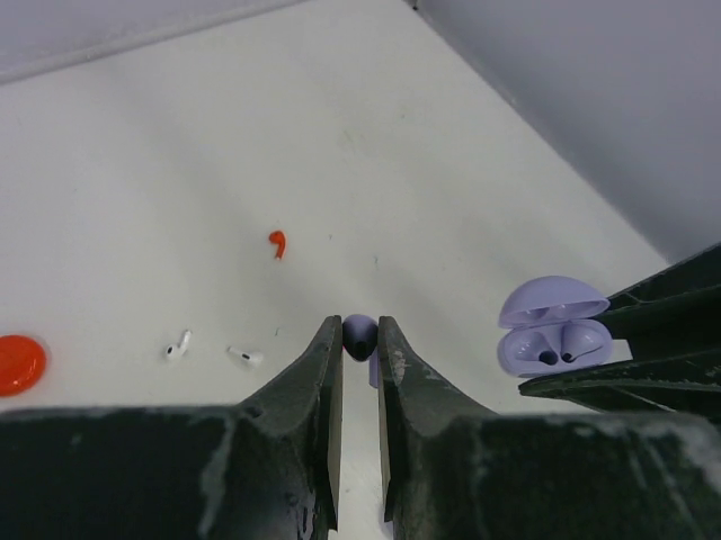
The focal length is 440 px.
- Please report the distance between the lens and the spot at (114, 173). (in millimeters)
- 455 millimetres.
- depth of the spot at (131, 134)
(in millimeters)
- 480 millimetres.
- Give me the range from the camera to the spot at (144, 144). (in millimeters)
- 479 millimetres.
